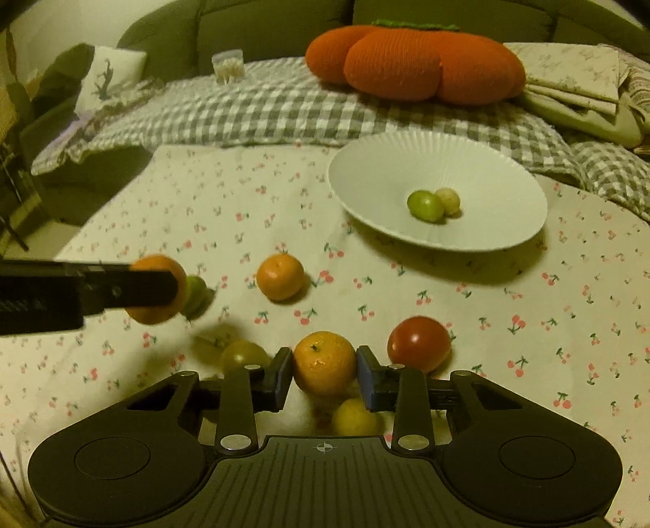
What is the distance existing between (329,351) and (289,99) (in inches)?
16.10

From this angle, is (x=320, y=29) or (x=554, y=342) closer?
(x=554, y=342)

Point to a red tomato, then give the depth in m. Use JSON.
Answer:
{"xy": [419, 344], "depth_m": 0.162}

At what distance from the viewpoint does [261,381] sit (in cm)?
9.7

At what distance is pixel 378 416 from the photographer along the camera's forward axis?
0.486ft

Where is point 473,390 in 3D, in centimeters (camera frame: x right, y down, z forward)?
(4.3, 3.2, 7.7)

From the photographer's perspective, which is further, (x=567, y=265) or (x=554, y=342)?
(x=567, y=265)

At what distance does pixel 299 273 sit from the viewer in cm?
22.0

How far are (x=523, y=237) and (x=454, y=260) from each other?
0.208 ft

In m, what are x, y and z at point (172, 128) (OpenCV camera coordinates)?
(-0.277, -0.275, 0.448)

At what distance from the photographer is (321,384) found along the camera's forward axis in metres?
0.124

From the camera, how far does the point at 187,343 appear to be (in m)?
0.208

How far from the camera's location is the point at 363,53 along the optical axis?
1.009 feet

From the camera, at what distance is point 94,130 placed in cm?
60.3

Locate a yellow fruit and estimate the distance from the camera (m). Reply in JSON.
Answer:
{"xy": [356, 416], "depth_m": 0.142}

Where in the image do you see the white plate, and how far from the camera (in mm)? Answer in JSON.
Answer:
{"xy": [386, 163], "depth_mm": 309}

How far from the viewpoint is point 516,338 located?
0.183 metres

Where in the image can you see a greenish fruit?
[244,355]

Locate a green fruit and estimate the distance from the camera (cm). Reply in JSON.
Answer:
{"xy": [197, 295], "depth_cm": 22.2}

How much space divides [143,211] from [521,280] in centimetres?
43.3

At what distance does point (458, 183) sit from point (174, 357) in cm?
31.9

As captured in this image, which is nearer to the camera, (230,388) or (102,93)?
(230,388)
